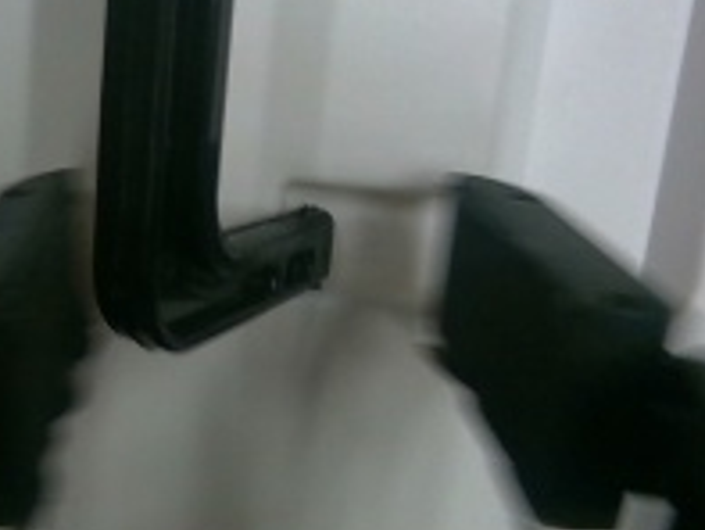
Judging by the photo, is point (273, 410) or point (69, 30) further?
point (273, 410)

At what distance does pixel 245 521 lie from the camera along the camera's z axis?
0.119 m

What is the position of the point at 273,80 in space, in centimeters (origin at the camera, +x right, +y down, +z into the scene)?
(-1.1, -2.5, 10.6)

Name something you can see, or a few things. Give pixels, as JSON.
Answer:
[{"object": "black handle", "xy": [177, 62]}]

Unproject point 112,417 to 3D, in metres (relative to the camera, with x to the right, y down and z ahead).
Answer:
(-0.031, 0.020, 0.099)

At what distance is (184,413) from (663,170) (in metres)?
0.077

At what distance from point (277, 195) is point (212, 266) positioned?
31 mm

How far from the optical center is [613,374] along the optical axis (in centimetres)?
7.5

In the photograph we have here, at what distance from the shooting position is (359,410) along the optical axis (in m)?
0.119

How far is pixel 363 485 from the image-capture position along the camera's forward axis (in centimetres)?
12.1

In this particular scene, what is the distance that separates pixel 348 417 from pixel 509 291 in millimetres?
44

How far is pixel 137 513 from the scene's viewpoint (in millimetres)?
116

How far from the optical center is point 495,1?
0.110 m

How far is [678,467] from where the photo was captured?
0.072 metres

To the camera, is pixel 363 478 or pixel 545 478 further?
pixel 363 478

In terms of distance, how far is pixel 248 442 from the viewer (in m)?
0.117
